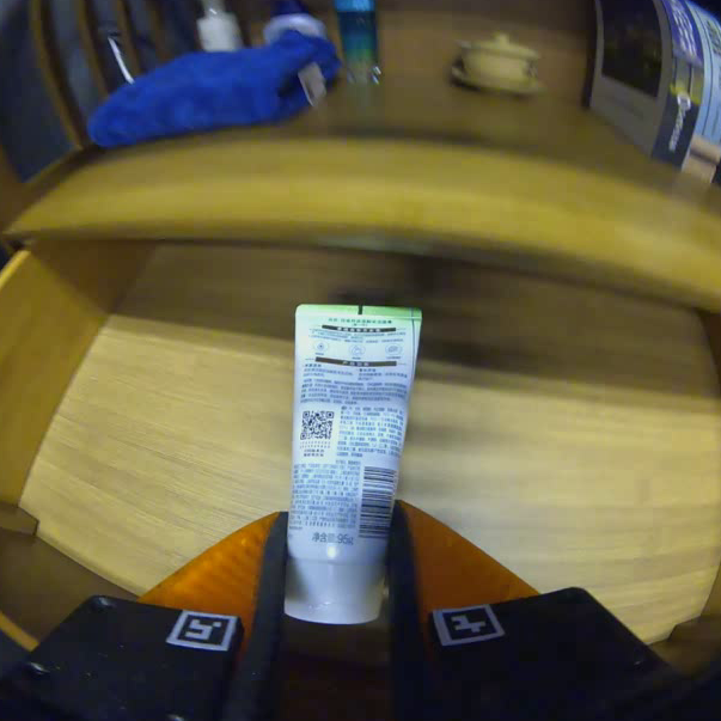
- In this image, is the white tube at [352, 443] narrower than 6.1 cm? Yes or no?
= Yes
